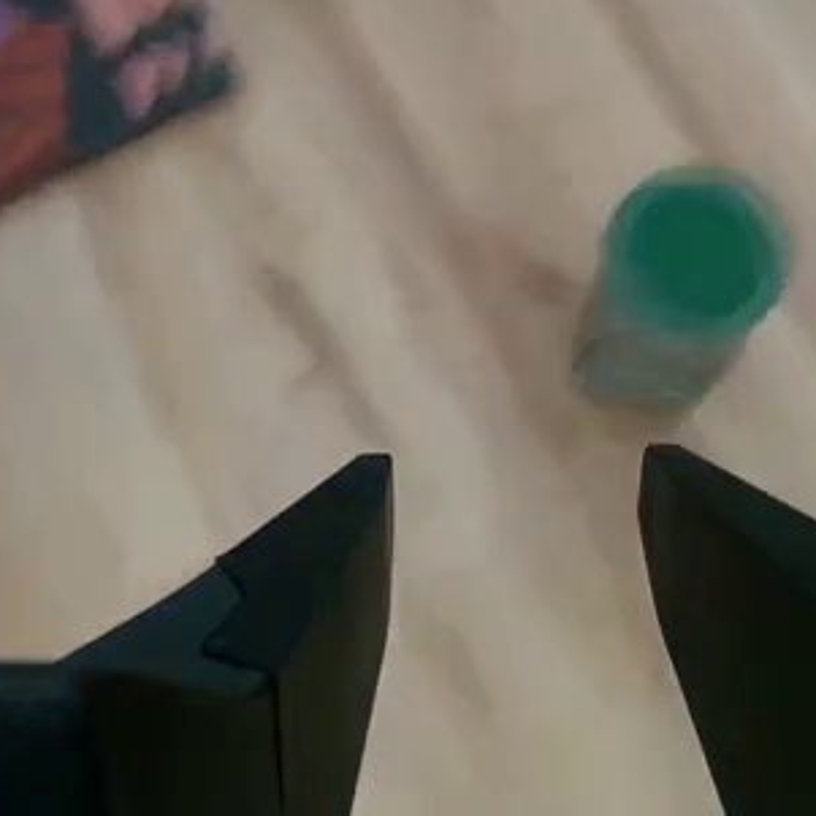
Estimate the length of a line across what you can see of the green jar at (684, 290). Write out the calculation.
Real span: about 4.0 cm
Opposite edges: (601, 268), (766, 313)
Span in pixels = sqrt((766 - 601)^2 + (313 - 268)^2) = 171 px
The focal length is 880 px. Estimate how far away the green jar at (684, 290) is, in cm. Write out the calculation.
Distance from the camera = focal length * real span / span in pixels = 880 * 4.0 / 171 = 20.6 cm
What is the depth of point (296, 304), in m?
0.328
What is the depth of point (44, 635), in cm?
30.7
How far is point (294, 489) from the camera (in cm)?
31.2
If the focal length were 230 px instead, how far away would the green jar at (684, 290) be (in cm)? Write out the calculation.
Distance from the camera = focal length * real span / span in pixels = 230 * 4.0 / 171 = 5.4 cm
